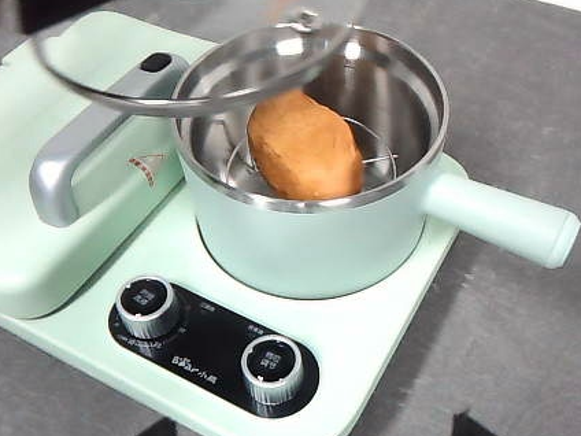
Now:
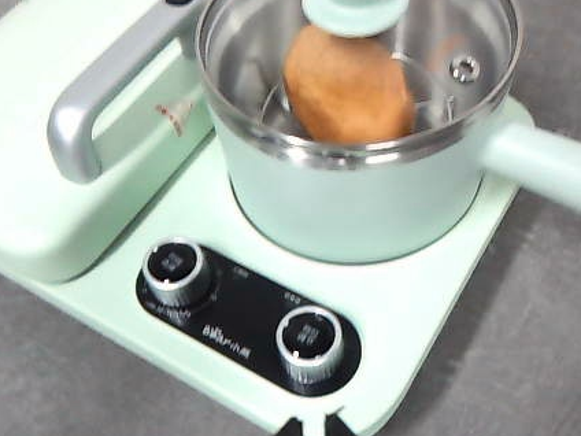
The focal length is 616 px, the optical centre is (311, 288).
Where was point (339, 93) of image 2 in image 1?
[297, 149]
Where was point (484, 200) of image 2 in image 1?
[427, 242]
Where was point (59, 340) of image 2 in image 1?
[31, 376]
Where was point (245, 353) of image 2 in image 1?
[212, 379]
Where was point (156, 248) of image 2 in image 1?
[129, 285]
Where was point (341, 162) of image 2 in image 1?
[300, 205]
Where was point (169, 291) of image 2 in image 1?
[140, 324]
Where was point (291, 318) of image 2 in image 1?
[255, 345]
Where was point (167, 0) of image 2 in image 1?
[142, 67]
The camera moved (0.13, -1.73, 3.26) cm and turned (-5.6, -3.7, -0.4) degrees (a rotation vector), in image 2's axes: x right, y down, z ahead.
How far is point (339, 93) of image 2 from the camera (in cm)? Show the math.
Same point in image 1: (297, 149)
Lens distortion: small
Without the rotation = (297, 149) rotated by (5.6, 3.7, 0.4) degrees = (338, 84)
Parallax in y = 84 − 93 = -9 px, too small to triangulate
Estimated depth ≈ 30.0 cm
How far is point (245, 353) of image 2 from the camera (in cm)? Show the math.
Same point in image 1: (212, 379)
Lens distortion: small
Without the rotation = (212, 379) rotated by (5.6, 3.7, 0.4) degrees = (253, 317)
Parallax in y = 317 − 353 = -36 px
Pixels from centre = 317 − 288 = 29 px
Depth = (focal length × move down − pixels from centre × move ahead) / parallax = (616 × (-1.73) − 29 × 3.26) / (-36) = (-1065.68 − 94.54) / (-36) = -1160.22 / (-36) = 32.2 cm
